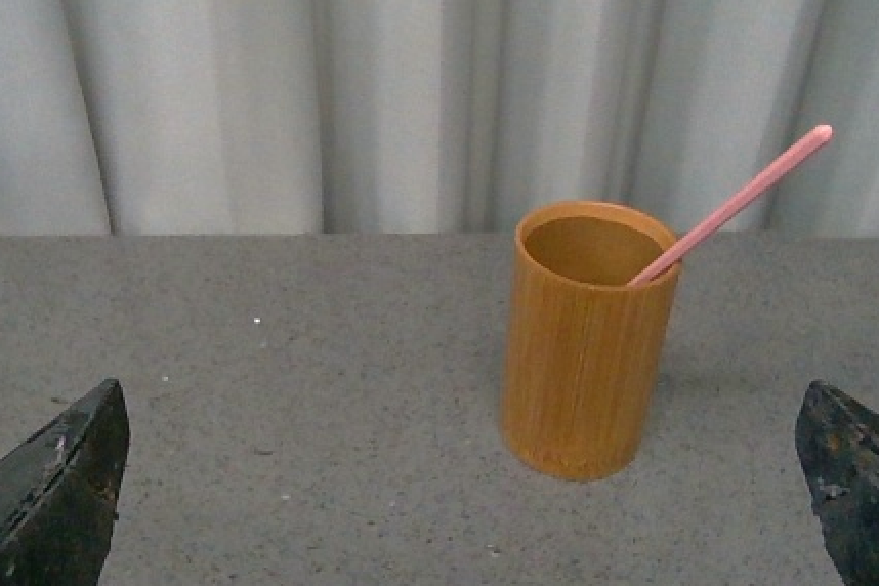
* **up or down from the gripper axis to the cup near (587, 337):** Down.
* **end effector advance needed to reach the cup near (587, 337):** 23.1 cm.
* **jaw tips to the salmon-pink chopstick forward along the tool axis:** 22.1 cm.
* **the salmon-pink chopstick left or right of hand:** Right.
